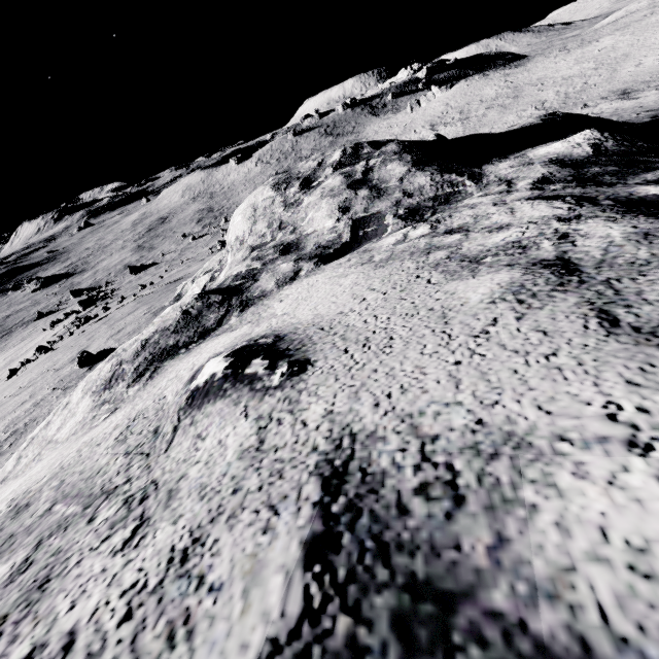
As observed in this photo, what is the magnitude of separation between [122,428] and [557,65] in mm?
72759

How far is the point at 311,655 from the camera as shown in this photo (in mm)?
700

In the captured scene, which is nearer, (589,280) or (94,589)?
(94,589)

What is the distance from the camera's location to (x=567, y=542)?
0.74 m

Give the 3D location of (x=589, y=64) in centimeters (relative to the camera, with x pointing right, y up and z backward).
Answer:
(3435, 3503, -4353)

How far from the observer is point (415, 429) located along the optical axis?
1.15 m

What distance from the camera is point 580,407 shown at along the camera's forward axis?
1.00 metres

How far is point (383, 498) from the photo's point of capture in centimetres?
98

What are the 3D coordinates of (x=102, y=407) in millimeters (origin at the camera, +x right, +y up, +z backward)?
(-2165, -741, -3143)

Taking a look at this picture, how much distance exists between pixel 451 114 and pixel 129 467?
72772mm

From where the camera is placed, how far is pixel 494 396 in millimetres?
1154

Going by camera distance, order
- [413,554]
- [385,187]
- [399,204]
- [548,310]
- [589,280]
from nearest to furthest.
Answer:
[413,554] → [548,310] → [589,280] → [399,204] → [385,187]

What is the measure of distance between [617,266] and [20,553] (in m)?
3.02

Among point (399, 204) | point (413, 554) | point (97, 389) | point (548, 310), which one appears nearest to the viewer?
point (413, 554)

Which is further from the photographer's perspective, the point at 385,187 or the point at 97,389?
the point at 385,187

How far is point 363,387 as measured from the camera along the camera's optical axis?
4.71 feet

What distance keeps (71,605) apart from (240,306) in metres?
2.98

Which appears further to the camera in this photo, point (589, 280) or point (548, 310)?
point (589, 280)

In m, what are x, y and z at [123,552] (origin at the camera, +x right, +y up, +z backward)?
(-0.72, -0.77, -1.14)

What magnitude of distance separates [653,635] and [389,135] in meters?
83.2

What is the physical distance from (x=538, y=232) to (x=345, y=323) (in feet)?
4.69

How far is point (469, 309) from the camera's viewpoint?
1.68 meters

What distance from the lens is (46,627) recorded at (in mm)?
987
